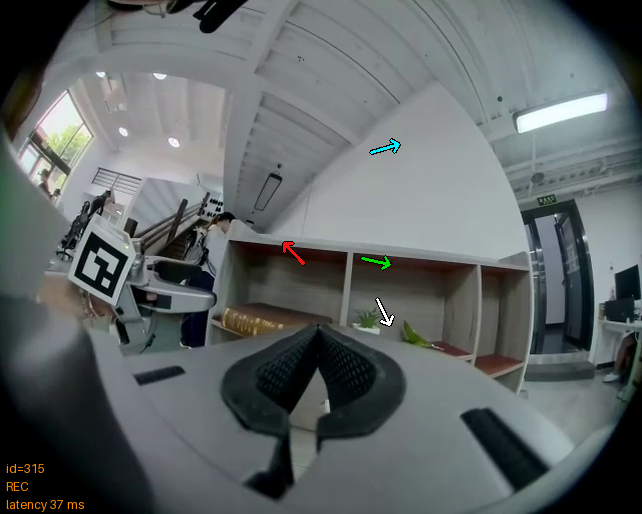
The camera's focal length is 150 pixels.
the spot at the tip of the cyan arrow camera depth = 91.2 cm.
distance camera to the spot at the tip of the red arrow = 32.7 cm.
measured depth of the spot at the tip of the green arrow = 35.8 cm.
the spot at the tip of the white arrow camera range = 36.5 cm.
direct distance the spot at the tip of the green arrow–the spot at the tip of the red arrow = 25.8 cm.
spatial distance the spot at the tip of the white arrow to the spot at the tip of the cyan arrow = 120.2 cm.
